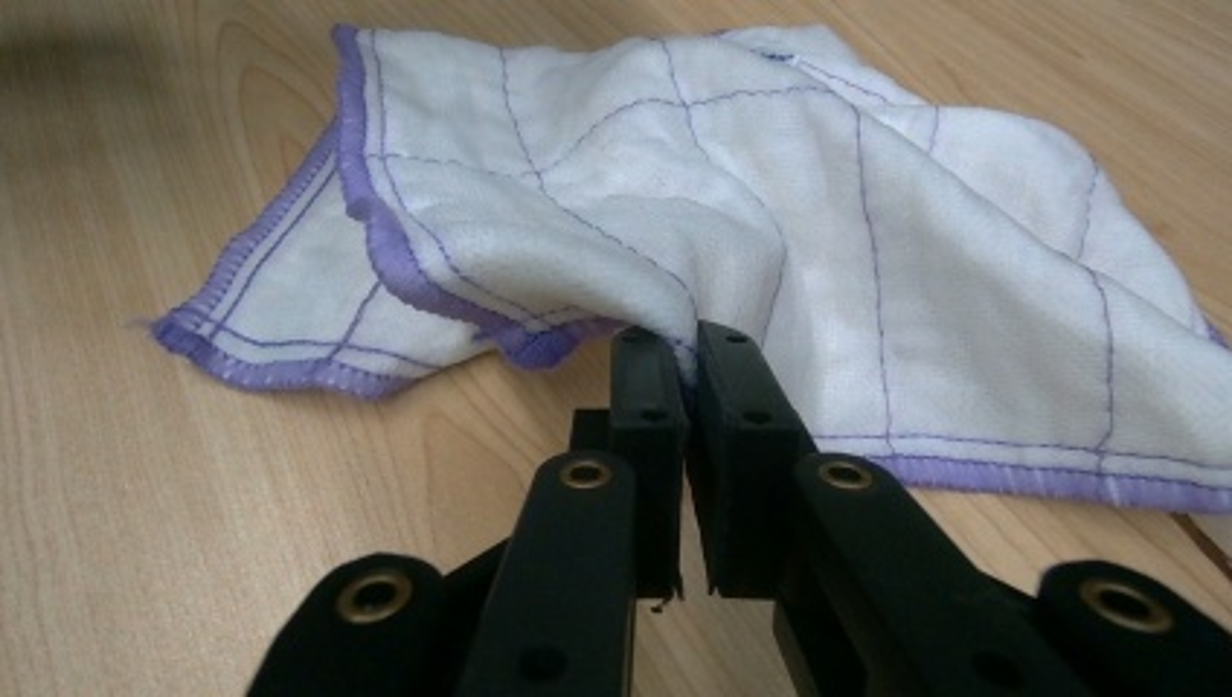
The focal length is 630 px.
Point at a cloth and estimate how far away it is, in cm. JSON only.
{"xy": [541, 196], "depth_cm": 14.4}
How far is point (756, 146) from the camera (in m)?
0.161
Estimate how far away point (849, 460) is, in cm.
7.3
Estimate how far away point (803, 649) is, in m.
0.068
